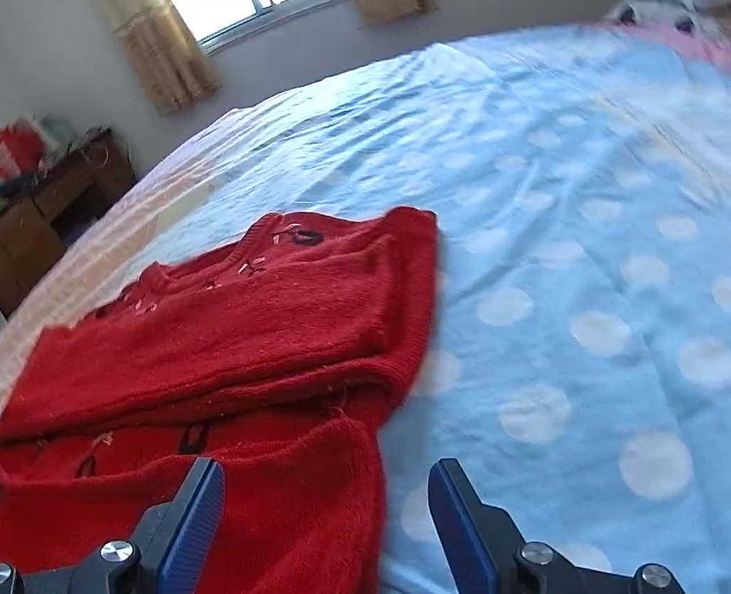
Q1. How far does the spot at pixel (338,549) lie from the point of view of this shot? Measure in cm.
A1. Roughly 13.3 cm.

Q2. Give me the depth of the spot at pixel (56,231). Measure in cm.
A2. Approximately 171.0 cm.

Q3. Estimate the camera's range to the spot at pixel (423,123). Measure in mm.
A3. I'd say 523 mm.

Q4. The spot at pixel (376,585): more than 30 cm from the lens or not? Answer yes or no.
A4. No

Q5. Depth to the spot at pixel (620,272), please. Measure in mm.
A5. Approximately 214 mm.

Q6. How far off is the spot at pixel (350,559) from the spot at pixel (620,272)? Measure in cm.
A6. ~19.8 cm

